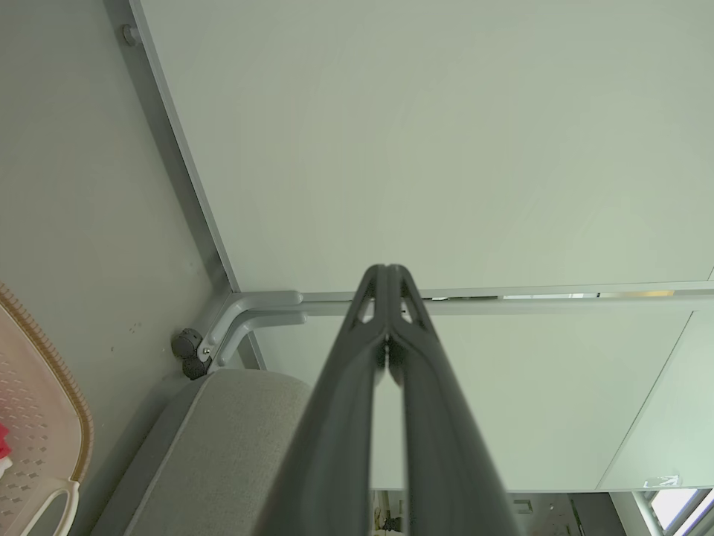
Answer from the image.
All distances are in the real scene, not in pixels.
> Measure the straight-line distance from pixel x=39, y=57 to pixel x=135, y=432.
63.6 centimetres
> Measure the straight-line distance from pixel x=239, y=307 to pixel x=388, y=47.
67.7 centimetres
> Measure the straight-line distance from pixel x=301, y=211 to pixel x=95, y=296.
40.2 centimetres
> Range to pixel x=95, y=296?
61.4 centimetres
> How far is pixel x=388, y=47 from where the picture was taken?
59.9 centimetres
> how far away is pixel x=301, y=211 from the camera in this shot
80.3 centimetres
